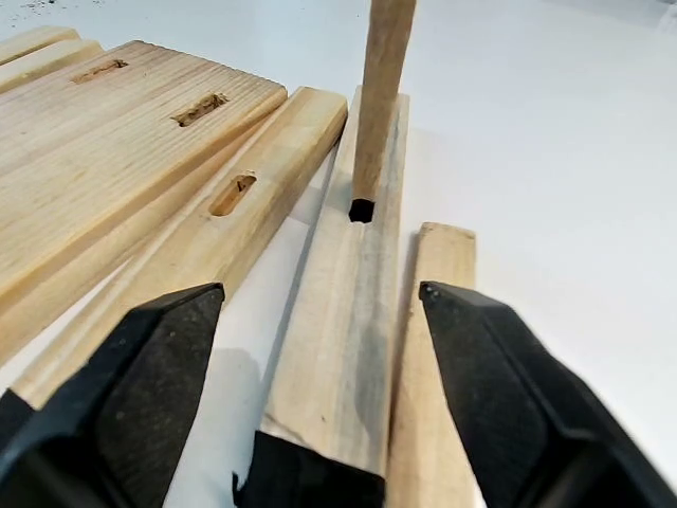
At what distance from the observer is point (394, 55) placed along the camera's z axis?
85 millimetres

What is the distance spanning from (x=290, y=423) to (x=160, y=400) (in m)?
0.04

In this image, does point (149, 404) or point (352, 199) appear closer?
point (149, 404)

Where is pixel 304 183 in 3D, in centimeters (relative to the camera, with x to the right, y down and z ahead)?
(-1.6, -4.7, 17.2)

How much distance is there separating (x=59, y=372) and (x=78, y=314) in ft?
0.07

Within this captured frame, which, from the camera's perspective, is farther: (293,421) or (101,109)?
(101,109)

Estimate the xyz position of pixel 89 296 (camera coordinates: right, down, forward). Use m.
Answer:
(-0.098, 0.010, 0.128)

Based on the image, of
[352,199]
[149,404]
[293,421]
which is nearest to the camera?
[149,404]

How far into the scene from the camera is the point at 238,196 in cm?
14.4

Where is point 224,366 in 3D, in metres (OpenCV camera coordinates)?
(-0.039, 0.034, 0.114)

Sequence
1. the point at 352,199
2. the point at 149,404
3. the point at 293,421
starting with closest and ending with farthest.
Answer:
the point at 149,404
the point at 293,421
the point at 352,199

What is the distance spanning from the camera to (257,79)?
0.648 feet

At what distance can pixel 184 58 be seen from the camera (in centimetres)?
20.7

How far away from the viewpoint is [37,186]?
131mm

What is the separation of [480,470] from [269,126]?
0.578 ft

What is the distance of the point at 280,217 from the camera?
156 millimetres

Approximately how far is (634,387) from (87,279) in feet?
0.70

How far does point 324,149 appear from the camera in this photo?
18.5 cm

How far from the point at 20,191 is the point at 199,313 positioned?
0.365 ft

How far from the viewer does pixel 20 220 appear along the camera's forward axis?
0.12 metres

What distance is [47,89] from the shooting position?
0.18 metres

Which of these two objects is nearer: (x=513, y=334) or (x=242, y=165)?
(x=513, y=334)

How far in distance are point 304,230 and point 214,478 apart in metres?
0.10
